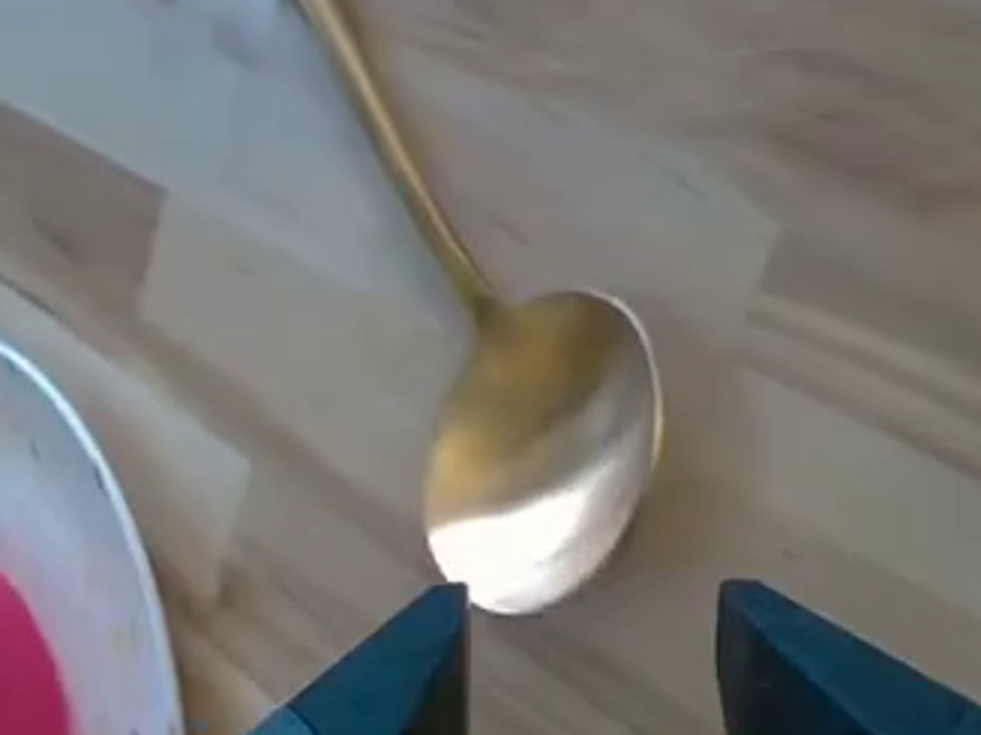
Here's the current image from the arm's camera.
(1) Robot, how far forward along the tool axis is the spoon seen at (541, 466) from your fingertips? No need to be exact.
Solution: approx. 0.05 meters
